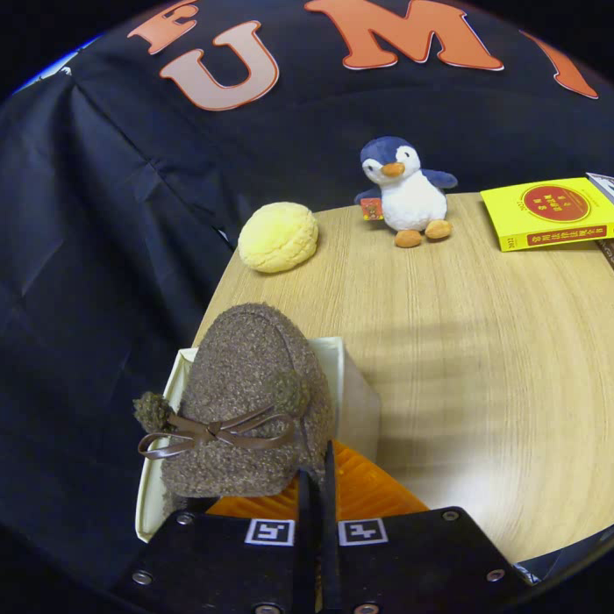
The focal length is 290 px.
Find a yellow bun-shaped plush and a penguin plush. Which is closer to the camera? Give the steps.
Yellow bun-shaped plush: pixel (277, 239), depth ~ 48.5 cm
Penguin plush: pixel (414, 203), depth ~ 42.5 cm
Depths: 42.5 < 48.5
Closer: penguin plush
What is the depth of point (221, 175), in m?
0.745
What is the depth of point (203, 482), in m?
0.099
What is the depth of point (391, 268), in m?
0.469
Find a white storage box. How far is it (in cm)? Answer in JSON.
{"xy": [355, 424], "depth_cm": 22.2}
